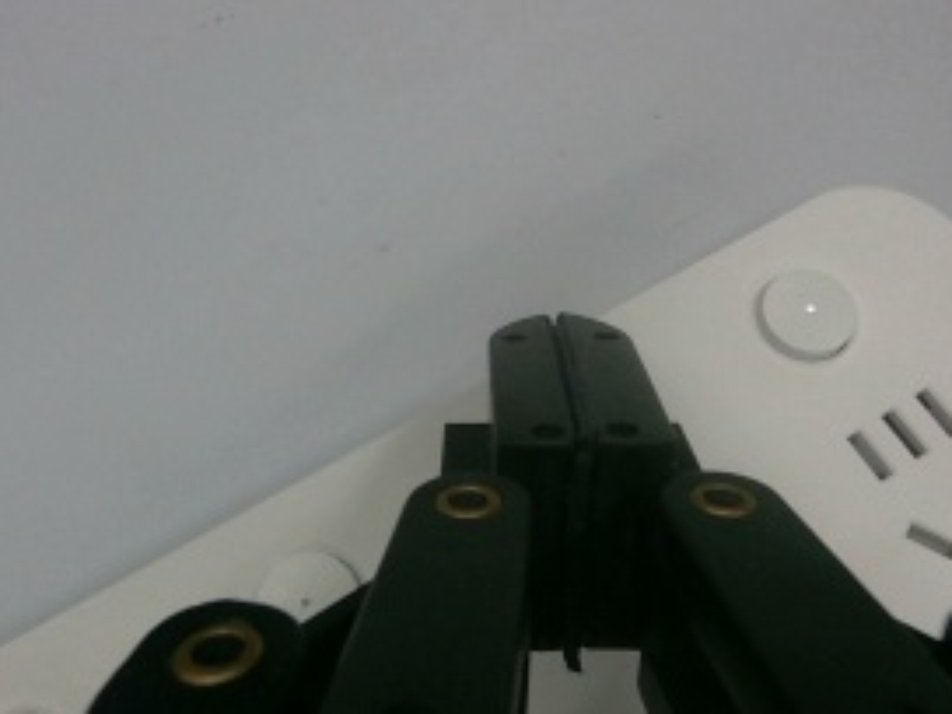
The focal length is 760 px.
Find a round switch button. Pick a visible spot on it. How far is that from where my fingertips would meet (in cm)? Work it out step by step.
Where the fingertips would meet: at (534, 387), depth: about 10.8 cm
Round switch button: at (806, 313), depth: about 11.6 cm
Ahead = object depth - fingertip depth = 11.6 - 10.8 = 0.8 cm
Right of the fingertips: about 4.2 cm
Down from the fingertips: about -1.2 cm
Total distance = sqrt(ahead^2 + right^2 + down^2) = sqrt(0.8^2 + 4.2^2 + (-1.2)^2) = 4.4 cm
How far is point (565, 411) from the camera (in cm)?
8.8
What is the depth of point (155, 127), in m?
0.176
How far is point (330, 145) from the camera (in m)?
0.172
